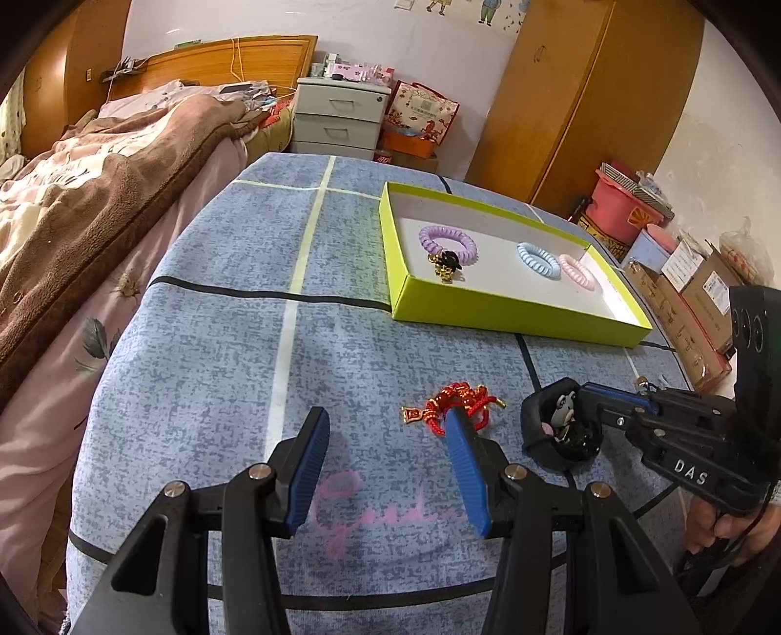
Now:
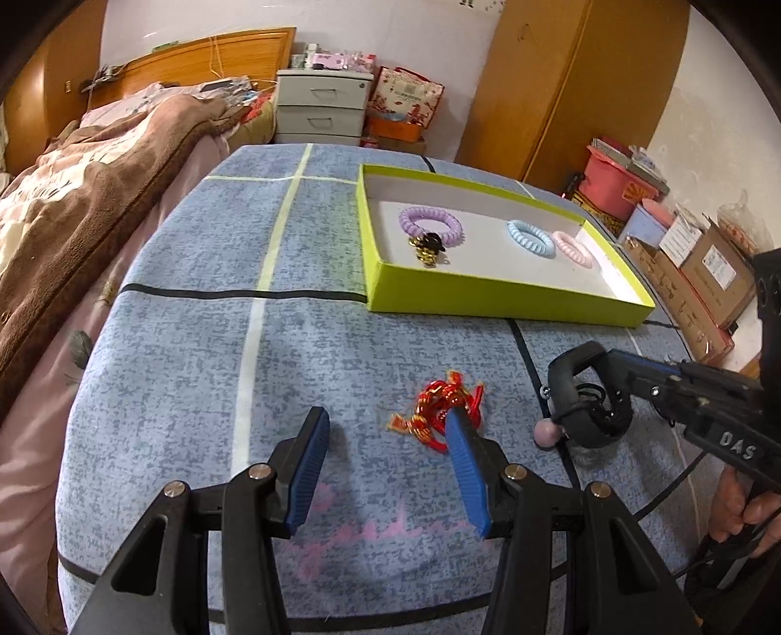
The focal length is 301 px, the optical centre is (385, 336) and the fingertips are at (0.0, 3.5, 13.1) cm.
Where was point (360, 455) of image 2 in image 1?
[385, 445]
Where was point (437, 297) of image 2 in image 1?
[454, 310]
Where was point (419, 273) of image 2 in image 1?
[439, 288]
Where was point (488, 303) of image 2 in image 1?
[499, 318]
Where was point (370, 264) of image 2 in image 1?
[397, 277]
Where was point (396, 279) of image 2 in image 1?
[419, 292]
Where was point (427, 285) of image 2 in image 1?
[446, 299]
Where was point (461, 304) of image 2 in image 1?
[475, 317]
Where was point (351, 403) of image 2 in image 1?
[377, 400]
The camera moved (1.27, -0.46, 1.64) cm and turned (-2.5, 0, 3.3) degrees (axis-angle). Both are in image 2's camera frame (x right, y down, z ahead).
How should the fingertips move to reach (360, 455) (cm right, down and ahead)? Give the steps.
Same point in image 1: (385, 445)
Lens distortion: small
With the camera's turn undone = (385, 445) rotated by (2.5, 0, -3.3) degrees = (391, 430)
Shift in x = 391 - 360 = 31 px
Pixels from centre = 391 - 385 = 6 px
Depth = (focal length * move right - pixels from centre * move ahead) / shift = (301 * 1.27 - 6 * 1.64) / 31 = (382.27 - 9.84) / 31 = 372.43 / 31 = 12.0 cm
Right of the camera ~ -1.1 cm
Down from the camera ~ 5.0 cm
Offset = (right, down, depth) - fingertips = (-1.1, 5.0, 12.0) - (0.0, 3.5, 13.1) = (-1.1, 1.5, -1.1) cm
Between the fingers? maybe
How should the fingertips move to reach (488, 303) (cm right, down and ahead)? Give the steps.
Same point in image 1: (499, 318)
Lens distortion: too large to triangulate
Depth by eye ~ 16.9 cm
Right of the camera ~ 6.1 cm
Down from the camera ~ -1.9 cm
Offset = (right, down, depth) - fingertips = (6.1, -1.9, 16.9) - (0.0, 3.5, 13.1) = (6.1, -5.4, 3.8) cm
Between the fingers? no
